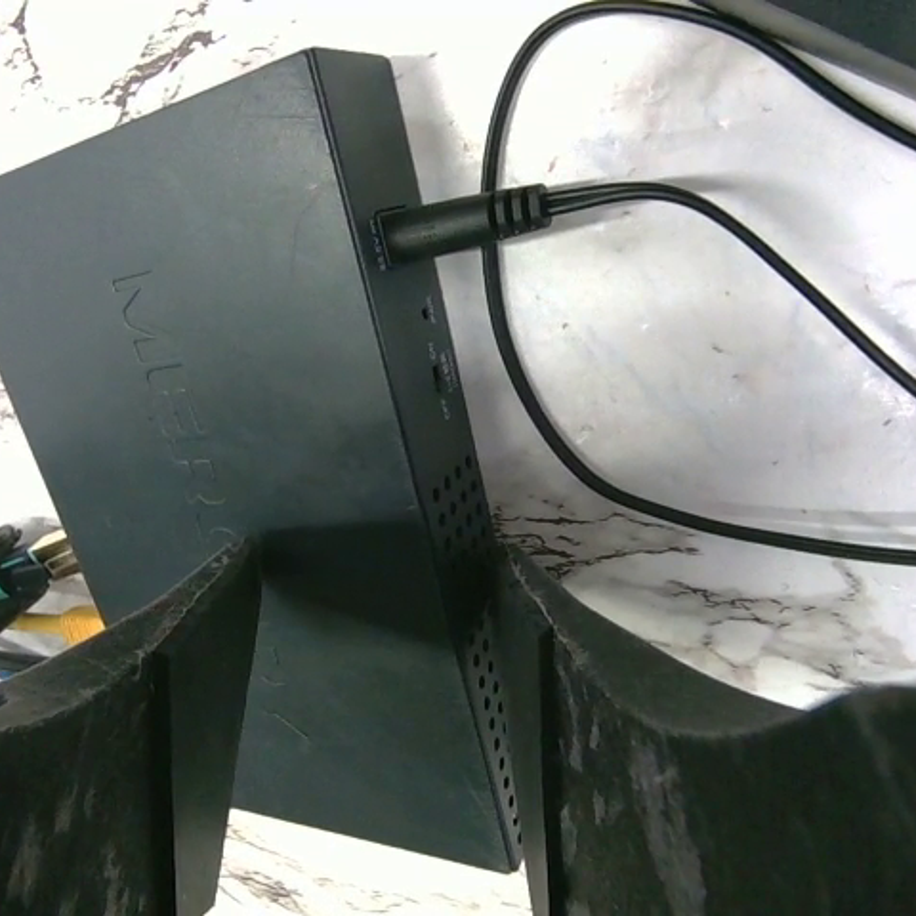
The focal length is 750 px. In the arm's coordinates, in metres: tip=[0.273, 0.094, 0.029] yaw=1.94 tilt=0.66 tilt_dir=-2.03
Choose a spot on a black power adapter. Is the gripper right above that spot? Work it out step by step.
Black power adapter: at (222, 371)
Where the gripper would land: (375, 561)
Offset right in the image: about -0.026 m
Offset up in the image: about 0.039 m
Image right, in the arm's axes = (cos(yaw), sin(yaw)) = (cos(1.94), sin(1.94)) = (-0.361, 0.933)
Image up, in the arm's axes = (-sin(yaw), cos(yaw)) = (-0.933, -0.361)
Move = offset right * image right + offset up * image up = -0.026 * (-0.361, 0.933) + 0.039 * (-0.933, -0.361) = (-0.027, -0.038) m
New position = tip + move = (0.273, 0.094) + (-0.027, -0.038) = (0.246, 0.056) m
Length of the move = sqrt((-0.027)^2 + (-0.038)^2) = 0.047 m
Lined up (within 0.02 m)? 0.047 >= 0.02, so no
